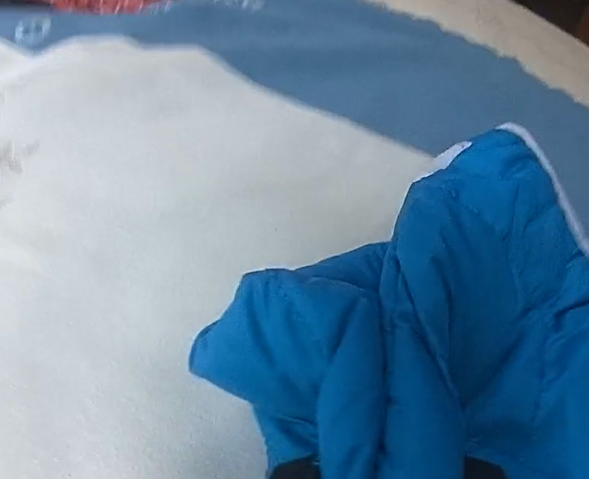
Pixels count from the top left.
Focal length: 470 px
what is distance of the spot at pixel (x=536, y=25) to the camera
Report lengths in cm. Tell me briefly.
Maybe 72.2 cm.
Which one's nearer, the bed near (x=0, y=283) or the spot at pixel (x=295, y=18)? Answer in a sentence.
It's the bed near (x=0, y=283).
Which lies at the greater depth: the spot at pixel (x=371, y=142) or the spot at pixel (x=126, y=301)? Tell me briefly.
the spot at pixel (x=371, y=142)
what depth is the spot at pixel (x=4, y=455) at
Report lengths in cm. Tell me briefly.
Somewhere near 12.9 cm.
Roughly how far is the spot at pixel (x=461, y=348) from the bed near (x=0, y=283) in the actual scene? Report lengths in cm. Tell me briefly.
Approximately 18.6 cm.
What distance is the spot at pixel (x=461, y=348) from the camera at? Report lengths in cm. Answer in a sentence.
I'd say 15.5 cm.
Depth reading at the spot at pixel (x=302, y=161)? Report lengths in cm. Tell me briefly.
25.6 cm or so.
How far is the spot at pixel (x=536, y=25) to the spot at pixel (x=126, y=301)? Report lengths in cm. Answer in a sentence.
I get 84.5 cm.
